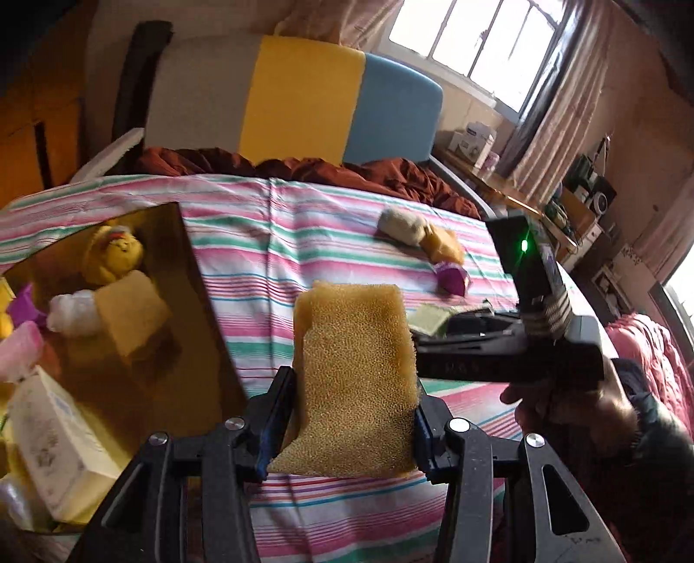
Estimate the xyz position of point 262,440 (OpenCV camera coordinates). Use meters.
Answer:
(-0.024, 0.041, 0.069)

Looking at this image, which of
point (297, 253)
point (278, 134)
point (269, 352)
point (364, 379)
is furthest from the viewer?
point (278, 134)

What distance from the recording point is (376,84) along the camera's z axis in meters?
0.749

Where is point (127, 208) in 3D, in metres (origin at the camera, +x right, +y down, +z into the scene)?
(-0.329, -0.142, 0.287)

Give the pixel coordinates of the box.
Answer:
(204, 303)

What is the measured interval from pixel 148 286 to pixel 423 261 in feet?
1.194

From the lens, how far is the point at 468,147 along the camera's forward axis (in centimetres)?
116.0

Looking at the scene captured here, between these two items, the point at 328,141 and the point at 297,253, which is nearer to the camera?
the point at 297,253

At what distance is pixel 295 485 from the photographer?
156 millimetres

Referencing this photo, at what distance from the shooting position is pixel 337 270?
31.9 centimetres

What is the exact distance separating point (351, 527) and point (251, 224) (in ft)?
1.122

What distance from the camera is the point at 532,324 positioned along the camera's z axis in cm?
13.4

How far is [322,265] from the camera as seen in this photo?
0.318 metres

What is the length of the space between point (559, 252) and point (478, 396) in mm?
2287

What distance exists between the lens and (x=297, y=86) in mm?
691

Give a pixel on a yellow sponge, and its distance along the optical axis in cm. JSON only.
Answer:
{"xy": [354, 381], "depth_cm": 9.4}

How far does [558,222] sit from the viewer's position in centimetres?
139.8

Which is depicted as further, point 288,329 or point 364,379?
point 288,329

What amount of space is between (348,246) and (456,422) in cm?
30.6
